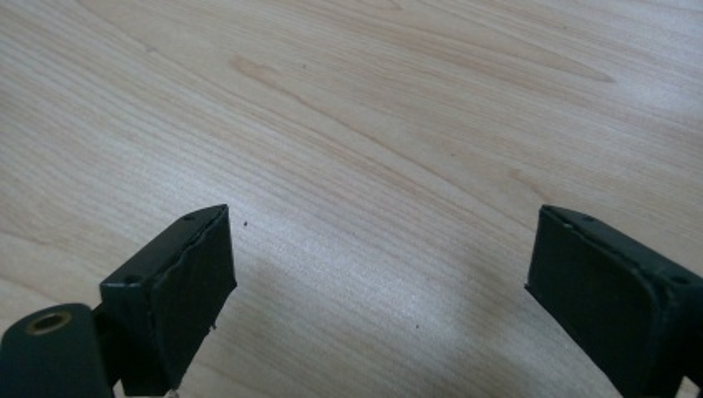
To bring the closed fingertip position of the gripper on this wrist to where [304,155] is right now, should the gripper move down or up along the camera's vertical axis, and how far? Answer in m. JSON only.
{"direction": "up", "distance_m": 0.022}

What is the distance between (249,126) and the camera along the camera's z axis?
0.136 meters

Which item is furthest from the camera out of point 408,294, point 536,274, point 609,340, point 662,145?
point 662,145

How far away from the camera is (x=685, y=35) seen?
15.4 cm

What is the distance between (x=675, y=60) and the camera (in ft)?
0.489

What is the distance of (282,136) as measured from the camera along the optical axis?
5.28 inches

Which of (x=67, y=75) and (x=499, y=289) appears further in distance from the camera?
(x=67, y=75)

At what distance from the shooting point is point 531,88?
14.3 cm

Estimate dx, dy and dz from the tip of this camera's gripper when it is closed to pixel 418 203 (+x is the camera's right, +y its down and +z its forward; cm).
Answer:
(1.5, -0.5, 1.3)

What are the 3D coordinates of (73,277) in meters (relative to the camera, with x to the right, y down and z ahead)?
(-0.089, 0.025, 0.115)

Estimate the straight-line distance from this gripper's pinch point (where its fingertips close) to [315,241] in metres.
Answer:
0.023

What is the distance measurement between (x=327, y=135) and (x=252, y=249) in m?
0.049

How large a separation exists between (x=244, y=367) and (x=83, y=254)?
0.066 meters

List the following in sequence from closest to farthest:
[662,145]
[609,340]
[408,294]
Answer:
[609,340] → [408,294] → [662,145]

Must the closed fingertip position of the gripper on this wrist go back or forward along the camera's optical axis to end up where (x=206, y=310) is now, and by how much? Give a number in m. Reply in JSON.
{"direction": "back", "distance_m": 0.034}

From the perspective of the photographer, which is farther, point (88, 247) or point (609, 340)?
point (88, 247)

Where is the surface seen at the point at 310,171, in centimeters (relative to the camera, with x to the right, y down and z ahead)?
(-1.4, -1.0, 12.9)

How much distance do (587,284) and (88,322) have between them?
9.2cm

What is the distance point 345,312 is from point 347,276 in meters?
0.011

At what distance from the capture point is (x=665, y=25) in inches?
6.14

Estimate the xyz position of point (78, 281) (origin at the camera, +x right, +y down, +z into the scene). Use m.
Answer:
(-0.087, 0.026, 0.114)

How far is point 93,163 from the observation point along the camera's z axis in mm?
130

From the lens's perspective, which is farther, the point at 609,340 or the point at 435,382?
the point at 435,382

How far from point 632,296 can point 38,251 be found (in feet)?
0.531

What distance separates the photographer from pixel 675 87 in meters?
0.144

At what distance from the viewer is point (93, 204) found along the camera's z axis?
0.124 m
